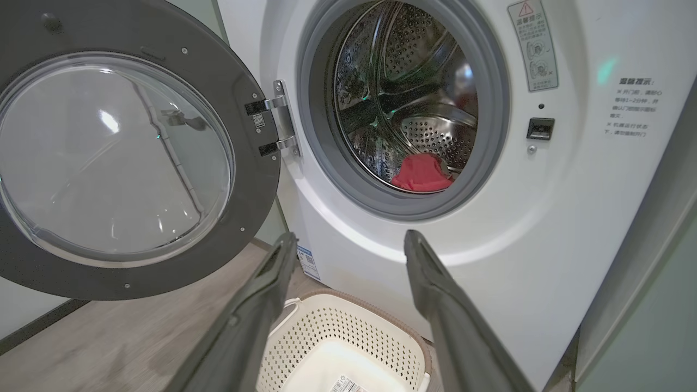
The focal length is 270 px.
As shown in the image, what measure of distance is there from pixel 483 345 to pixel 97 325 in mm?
1152

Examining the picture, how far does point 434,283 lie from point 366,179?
45.5cm

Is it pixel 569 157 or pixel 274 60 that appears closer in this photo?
pixel 569 157

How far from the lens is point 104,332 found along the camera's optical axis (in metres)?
0.763

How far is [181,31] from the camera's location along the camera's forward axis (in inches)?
13.64

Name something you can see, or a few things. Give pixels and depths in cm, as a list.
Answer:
- washing machine door (115, 158): 36.1 cm
- clothes (422, 173): 52.9 cm
- bare basket (348, 332): 57.7 cm

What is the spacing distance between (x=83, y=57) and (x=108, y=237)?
0.246 metres

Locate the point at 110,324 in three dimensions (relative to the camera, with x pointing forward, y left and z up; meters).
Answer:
(0.787, 0.728, -0.390)

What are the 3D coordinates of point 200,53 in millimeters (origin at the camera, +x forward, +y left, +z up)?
(370, 209, 206)

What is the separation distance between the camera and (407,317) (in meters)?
0.559

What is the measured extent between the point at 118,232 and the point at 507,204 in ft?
1.804

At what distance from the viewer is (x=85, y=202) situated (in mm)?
355

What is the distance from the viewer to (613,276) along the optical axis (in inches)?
11.87

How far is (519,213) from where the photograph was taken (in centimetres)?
31.8

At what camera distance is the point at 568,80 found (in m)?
0.232

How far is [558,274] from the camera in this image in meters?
0.312

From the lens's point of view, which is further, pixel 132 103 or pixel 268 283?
pixel 132 103

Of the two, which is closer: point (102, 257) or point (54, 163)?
point (54, 163)
